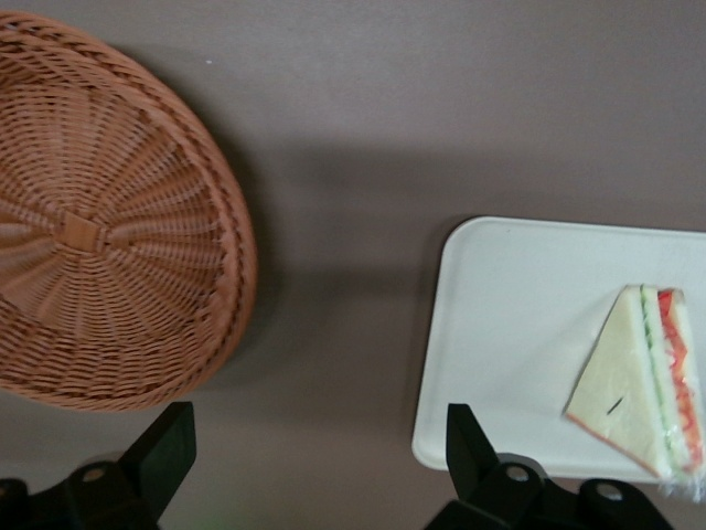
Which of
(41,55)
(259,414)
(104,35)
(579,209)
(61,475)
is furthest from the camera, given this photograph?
(61,475)

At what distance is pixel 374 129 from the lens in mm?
321

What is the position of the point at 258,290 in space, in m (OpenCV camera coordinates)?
(-0.085, 0.018, 0.373)

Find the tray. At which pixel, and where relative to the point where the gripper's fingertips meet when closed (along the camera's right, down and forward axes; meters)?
(496,320), offset (0.138, -0.008, 0.218)

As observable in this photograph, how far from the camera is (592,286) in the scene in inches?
14.45

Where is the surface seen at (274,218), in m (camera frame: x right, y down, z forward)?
(-0.066, -0.043, 0.347)

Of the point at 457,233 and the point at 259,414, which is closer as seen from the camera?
the point at 457,233

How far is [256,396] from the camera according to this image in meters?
0.419

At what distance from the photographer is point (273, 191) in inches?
13.36

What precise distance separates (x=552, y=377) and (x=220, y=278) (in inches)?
12.45

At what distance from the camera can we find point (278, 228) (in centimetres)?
35.1

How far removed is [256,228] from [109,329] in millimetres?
163

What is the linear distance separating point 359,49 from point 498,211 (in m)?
0.162

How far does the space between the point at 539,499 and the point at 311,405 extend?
34.6 cm

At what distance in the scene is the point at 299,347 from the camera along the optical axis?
15.59 inches

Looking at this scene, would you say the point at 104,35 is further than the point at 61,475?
No

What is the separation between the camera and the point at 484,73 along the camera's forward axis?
1.001ft

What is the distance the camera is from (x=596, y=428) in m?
0.371
